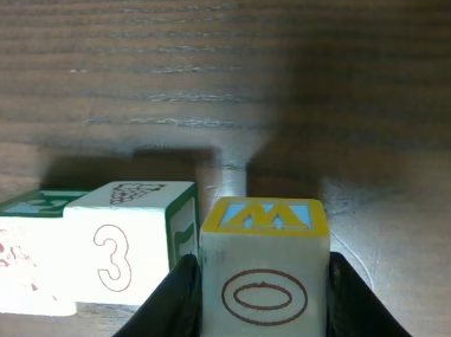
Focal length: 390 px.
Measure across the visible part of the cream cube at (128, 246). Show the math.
Real span ≈ 3.8 cm
Endpoints: (128, 181), (128, 303)
Apparent span = 303 - 181 = 122 px
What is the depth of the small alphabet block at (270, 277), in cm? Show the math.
Real span ≈ 2.7 cm
Endpoints: (202, 275), (326, 279)
Apparent span = √((326 - 202)² + (279 - 275)²) = 124 px
Distance from the camera = focal length × real span / apparent span = 390 × 2.7 / 124 = 8.5 cm
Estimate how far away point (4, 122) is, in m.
0.14
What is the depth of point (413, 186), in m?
0.12
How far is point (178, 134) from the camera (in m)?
0.13
